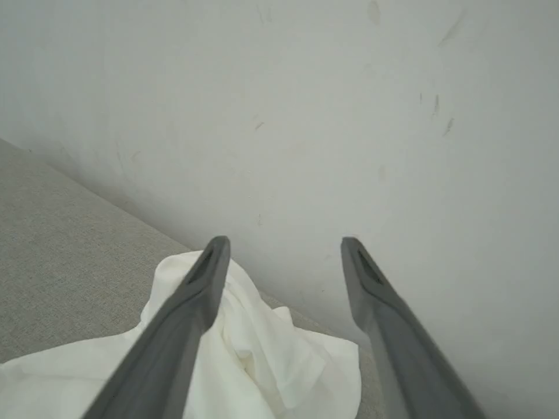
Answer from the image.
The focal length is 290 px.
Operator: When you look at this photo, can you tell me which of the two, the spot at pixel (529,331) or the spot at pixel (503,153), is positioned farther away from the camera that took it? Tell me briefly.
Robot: The more distant is the spot at pixel (529,331).
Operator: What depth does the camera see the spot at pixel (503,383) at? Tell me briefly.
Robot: Somewhere near 326 millimeters.
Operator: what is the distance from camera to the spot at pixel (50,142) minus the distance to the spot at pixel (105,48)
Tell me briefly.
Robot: About 184 millimeters.
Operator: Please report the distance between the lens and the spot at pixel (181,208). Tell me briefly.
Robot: Its depth is about 484 millimeters.
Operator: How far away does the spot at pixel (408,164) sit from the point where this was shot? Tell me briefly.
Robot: About 284 millimeters from the camera.
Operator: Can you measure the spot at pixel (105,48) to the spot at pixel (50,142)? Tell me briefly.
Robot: The distance is about 305 millimeters.
